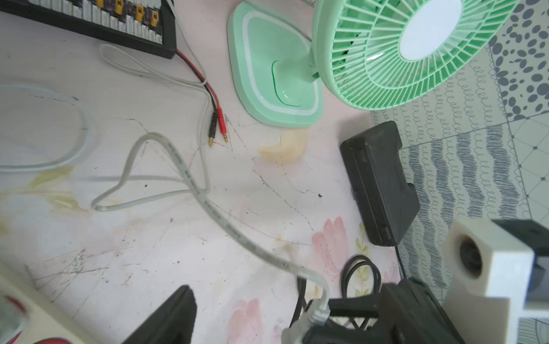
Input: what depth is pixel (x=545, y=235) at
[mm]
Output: 110
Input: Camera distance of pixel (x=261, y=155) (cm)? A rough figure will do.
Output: 36
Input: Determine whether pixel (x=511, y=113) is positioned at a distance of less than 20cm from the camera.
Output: No.
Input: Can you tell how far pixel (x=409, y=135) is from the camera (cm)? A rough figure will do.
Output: 61
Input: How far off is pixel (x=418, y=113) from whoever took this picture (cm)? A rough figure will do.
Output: 59
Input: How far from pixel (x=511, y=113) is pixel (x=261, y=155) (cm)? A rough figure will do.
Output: 54
